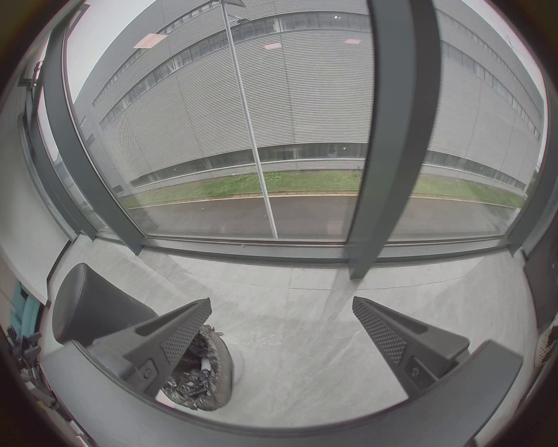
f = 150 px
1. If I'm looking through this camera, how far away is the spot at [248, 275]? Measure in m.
0.691 meters.
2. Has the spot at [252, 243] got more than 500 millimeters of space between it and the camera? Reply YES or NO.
YES.
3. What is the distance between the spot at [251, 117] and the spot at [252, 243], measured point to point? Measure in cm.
56.2 centimeters.
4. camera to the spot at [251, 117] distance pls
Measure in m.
0.376 meters.
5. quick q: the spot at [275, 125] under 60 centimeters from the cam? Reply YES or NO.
YES.
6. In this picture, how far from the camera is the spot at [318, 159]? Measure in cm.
43.8 centimeters.
